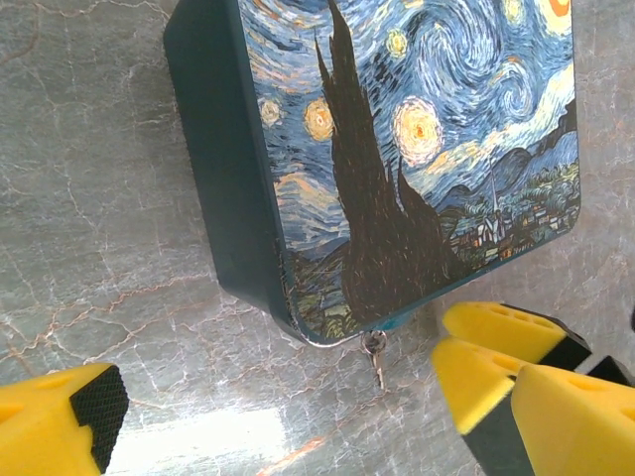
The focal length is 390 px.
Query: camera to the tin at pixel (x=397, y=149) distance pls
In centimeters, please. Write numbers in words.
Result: thirteen centimetres
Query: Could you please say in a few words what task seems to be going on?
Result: Possibly reaching for the box's key
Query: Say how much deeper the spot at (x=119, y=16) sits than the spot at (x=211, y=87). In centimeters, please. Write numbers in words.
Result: three centimetres
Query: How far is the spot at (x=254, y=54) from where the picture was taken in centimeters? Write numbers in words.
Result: ten centimetres
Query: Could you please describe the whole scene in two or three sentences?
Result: A dark blue-green box with a swirling night-sky painting on its lid sits on a grey, marble-like surface with reddish veins. A small metal key sticks out from the front edge of the box. Yellow and black gripper fingers are visible at the lower left and lower right.
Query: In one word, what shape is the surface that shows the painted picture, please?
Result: Rectangular
